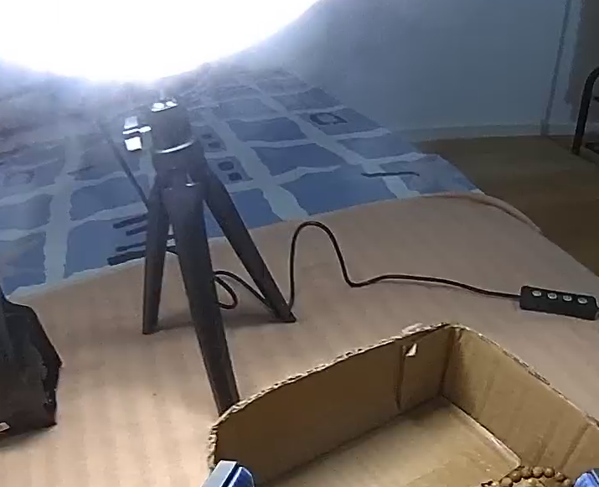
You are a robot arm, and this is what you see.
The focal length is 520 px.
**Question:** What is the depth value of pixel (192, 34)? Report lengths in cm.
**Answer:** Maybe 26.1cm.

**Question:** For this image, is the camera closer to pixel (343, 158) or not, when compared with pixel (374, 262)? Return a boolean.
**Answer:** False

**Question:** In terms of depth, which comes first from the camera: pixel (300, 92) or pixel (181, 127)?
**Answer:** Pixel (181, 127) is nearer the lens.

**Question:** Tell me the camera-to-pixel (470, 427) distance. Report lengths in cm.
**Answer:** Close to 29.0cm.

